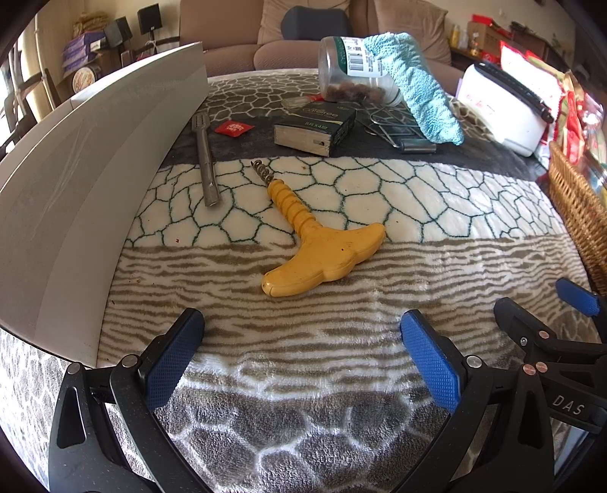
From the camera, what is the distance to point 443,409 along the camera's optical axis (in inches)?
3.09

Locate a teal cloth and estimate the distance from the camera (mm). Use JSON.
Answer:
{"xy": [413, 86], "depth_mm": 142}

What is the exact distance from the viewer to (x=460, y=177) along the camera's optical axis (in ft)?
0.62

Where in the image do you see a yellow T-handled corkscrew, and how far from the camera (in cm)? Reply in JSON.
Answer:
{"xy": [314, 247], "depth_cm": 12.2}

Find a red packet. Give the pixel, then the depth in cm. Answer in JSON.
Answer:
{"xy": [233, 128], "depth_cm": 21.8}

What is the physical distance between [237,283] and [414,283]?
99 millimetres

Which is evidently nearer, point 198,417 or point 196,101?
point 198,417

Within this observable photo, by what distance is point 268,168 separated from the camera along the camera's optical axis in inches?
7.21

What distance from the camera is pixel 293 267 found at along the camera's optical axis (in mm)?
114

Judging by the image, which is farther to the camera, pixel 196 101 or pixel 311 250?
pixel 196 101

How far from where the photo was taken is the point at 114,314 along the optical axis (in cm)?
10.5

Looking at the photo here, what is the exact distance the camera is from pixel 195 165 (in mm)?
188

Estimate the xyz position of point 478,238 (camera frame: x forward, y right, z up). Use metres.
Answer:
(0.143, 0.136, 0.004)

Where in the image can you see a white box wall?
[87, 170]

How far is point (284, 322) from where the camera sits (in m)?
0.11

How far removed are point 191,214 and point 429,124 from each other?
0.692ft

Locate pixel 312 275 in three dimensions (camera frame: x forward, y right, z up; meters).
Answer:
(0.113, 0.005, -0.015)

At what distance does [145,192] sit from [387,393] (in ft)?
0.73

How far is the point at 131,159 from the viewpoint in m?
0.14

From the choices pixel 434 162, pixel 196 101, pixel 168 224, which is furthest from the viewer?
pixel 196 101

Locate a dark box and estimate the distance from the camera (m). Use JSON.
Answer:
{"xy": [314, 127], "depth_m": 0.175}

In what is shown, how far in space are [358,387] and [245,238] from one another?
104mm

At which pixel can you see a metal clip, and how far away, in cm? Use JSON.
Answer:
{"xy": [401, 135], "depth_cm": 22.0}
